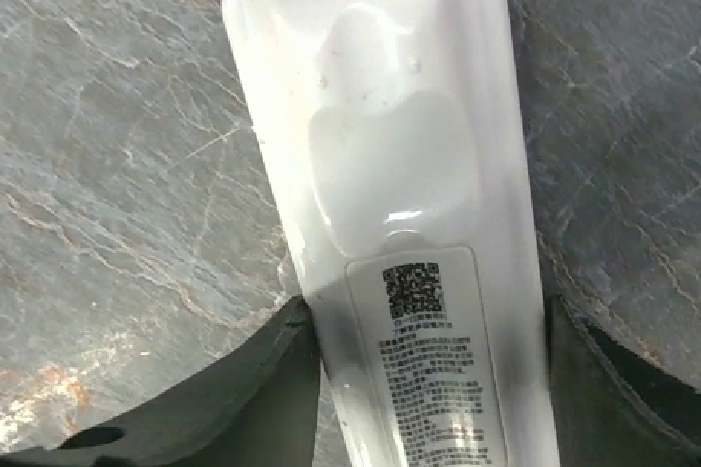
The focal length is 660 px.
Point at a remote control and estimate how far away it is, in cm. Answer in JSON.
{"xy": [387, 124], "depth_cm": 11.4}
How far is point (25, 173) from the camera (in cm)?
14.2
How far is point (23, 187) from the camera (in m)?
0.14
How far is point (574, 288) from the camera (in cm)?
15.0
